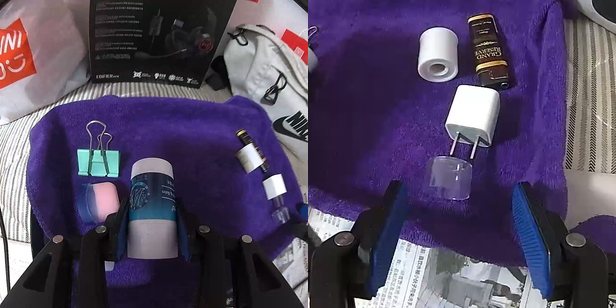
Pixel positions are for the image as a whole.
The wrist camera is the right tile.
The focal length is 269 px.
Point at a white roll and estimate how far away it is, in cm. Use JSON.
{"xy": [439, 55], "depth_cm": 18.2}
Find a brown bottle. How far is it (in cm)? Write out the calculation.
Position in the image: (490, 50)
Opposite edges: (474, 54), (504, 49)
Size in the image = √((504 − 474)² + (54 − 49)²) = 30 px
Physical size ≈ 2.3 cm
Distance from the camera = focal length × physical size ÷ size in the image = 269 × 2.3 ÷ 30 = 20.6 cm
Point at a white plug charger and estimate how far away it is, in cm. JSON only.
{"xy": [473, 115], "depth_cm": 15.6}
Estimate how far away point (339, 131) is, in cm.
19.8
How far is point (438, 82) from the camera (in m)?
0.203
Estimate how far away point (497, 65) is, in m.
0.191
